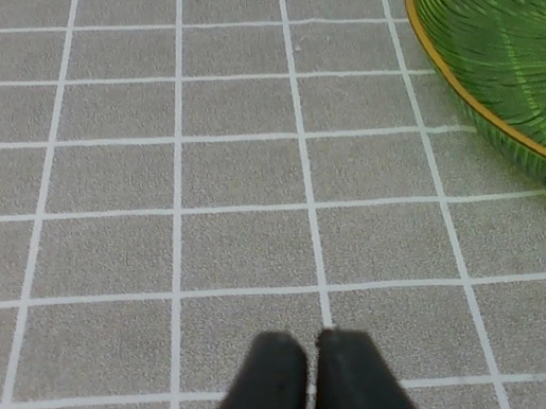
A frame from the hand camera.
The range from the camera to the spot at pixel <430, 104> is 14.9 in.
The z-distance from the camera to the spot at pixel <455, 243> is 12.8 in.
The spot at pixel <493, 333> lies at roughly 11.8 in from the camera.
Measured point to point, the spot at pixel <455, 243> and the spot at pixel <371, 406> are 9.3 in apart.
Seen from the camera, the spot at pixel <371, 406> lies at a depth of 3.7 in.
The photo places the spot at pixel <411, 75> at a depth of 15.4 in.
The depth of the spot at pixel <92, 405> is 10.9 in.
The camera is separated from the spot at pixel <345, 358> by 4.2 in.
